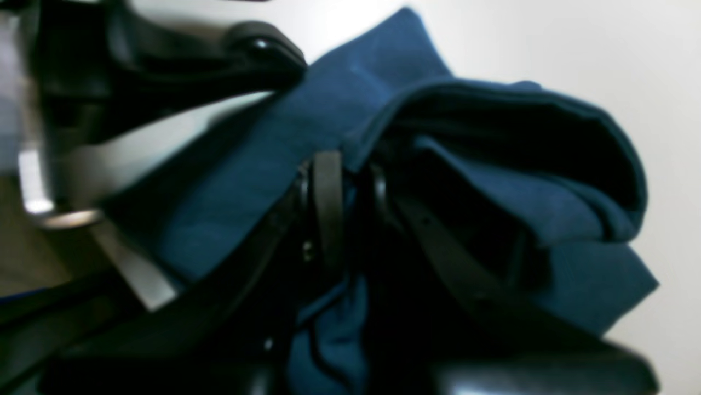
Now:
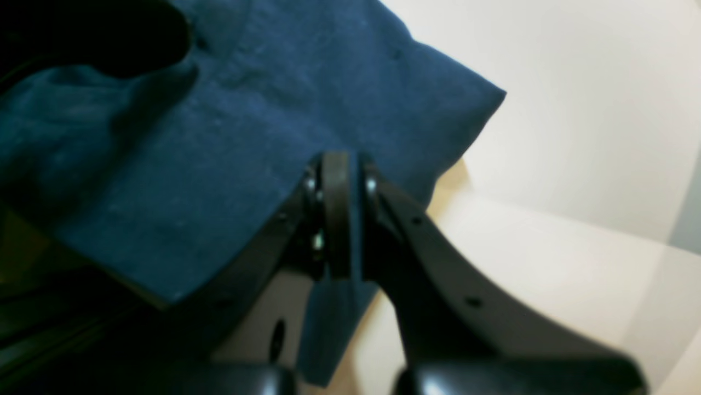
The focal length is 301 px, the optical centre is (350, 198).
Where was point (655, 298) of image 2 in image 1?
out of view
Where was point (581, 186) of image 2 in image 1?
[671, 358]
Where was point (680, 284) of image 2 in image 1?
out of view
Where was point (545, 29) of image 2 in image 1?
[680, 179]
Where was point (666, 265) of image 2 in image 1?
out of view
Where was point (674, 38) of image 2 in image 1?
out of view
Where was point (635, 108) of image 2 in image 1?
out of view
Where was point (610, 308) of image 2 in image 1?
out of view
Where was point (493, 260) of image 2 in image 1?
out of view
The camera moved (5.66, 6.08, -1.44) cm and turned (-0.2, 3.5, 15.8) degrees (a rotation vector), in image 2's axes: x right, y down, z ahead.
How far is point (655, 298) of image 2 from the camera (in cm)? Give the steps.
Match in image 1: out of view, so can't triangulate
Depth by eye ~ 26.0 cm
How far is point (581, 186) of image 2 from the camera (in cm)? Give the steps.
Match in image 1: (671, 358)
Lens distortion: too large to triangulate
Depth by eye ~ 24.8 cm
